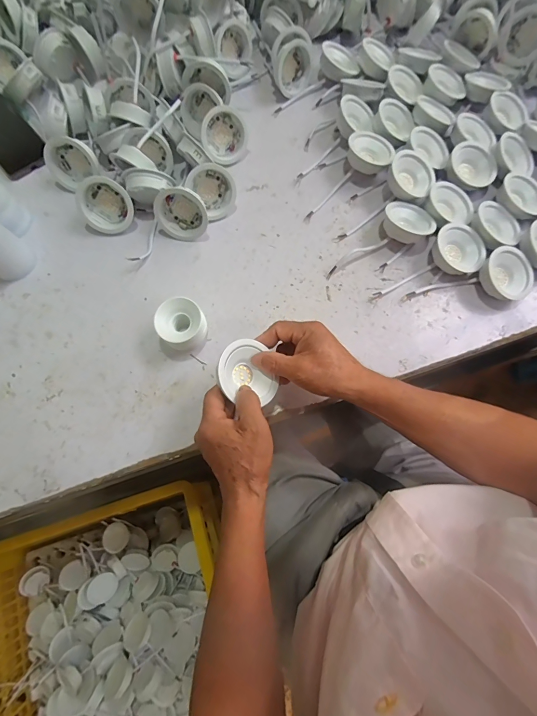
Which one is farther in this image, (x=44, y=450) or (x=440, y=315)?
(x=440, y=315)

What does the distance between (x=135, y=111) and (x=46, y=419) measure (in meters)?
0.44

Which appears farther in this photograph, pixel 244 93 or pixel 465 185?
pixel 244 93

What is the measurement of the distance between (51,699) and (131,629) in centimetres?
24.1

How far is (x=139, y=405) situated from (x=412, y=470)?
15.02 inches

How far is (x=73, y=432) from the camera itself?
417 millimetres

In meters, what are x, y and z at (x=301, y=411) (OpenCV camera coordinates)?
(0.040, 0.066, 0.423)

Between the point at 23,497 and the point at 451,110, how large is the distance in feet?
2.66

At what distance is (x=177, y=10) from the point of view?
532 mm

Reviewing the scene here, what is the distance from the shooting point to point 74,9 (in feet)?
1.83

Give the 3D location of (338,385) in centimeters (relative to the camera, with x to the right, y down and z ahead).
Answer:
(7.0, 2.7, 34.4)

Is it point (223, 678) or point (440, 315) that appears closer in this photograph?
point (223, 678)

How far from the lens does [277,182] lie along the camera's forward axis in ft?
1.73

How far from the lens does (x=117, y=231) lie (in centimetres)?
49.3

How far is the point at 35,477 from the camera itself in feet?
1.32

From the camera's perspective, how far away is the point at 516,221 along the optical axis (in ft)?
1.58

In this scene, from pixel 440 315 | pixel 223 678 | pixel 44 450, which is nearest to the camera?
pixel 223 678

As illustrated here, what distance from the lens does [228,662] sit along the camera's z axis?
0.27m

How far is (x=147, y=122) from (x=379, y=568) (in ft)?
2.00

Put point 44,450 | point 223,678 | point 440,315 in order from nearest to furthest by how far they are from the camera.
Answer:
point 223,678, point 44,450, point 440,315

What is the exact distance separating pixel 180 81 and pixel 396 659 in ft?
2.36

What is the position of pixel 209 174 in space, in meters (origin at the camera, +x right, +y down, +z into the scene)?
(-0.081, -0.253, 0.477)

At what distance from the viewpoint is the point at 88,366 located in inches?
17.38
